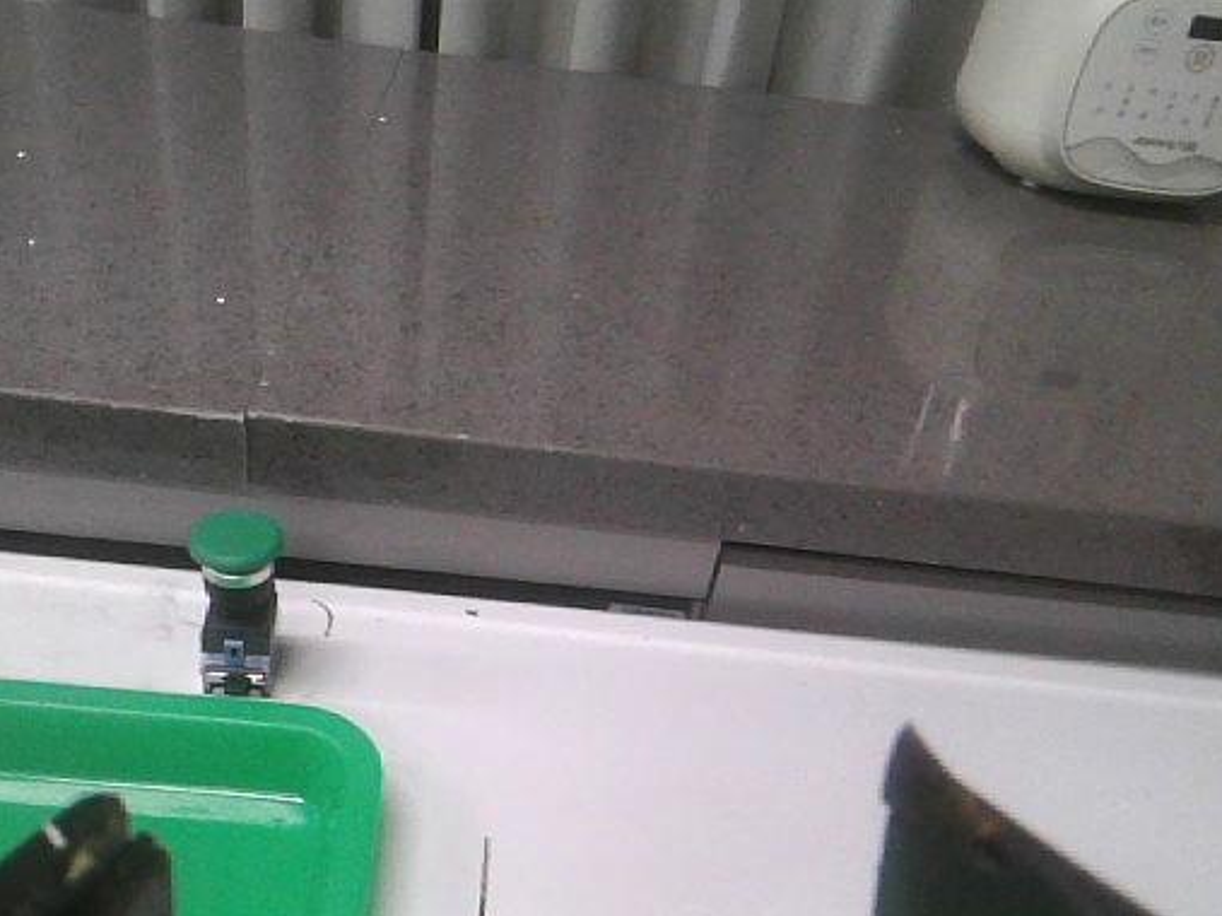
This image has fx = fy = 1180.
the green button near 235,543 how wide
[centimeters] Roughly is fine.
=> Best guess: 4 cm.
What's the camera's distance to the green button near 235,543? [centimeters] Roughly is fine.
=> Maybe 48 cm.
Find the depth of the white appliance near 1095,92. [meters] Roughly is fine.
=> Maybe 0.80 m.
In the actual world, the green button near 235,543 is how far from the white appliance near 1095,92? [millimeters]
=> Looks like 671 mm.
